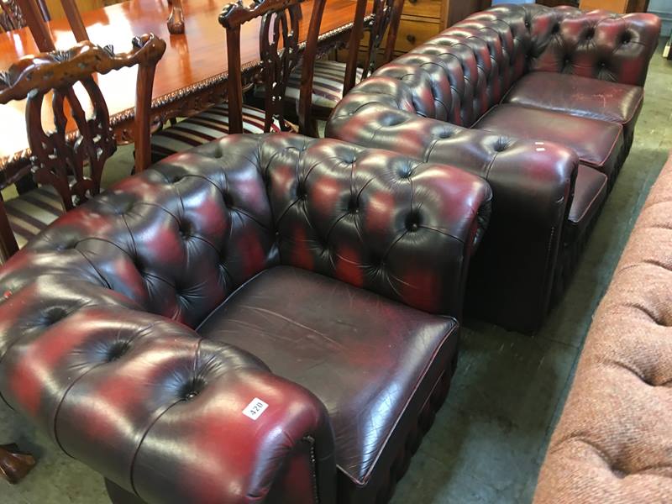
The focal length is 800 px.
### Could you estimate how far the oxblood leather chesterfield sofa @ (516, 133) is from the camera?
8.7 feet

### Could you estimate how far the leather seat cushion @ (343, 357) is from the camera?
6.1 feet

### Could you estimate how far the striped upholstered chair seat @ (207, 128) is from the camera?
8.6 feet

